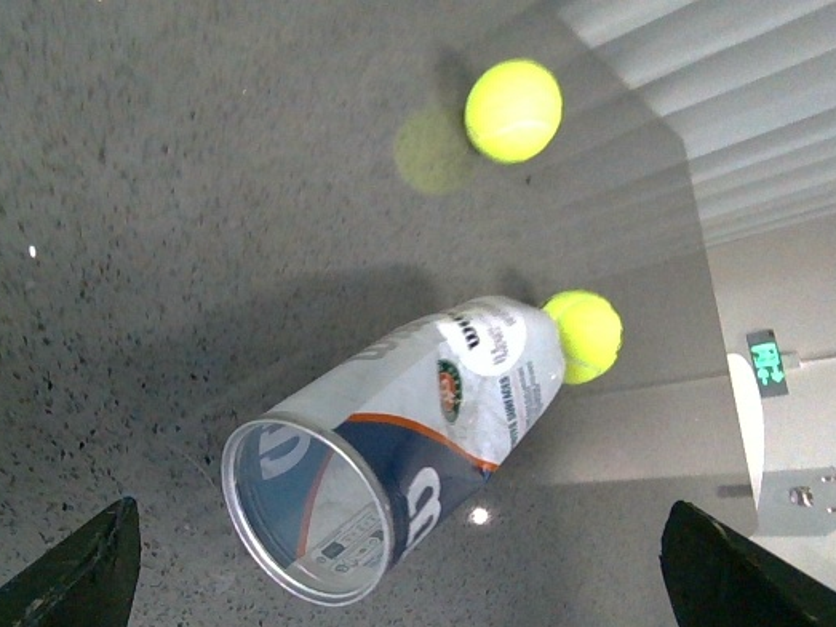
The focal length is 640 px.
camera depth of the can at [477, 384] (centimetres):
27.8
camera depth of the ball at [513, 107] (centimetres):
42.4
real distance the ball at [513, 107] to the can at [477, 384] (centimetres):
24.3
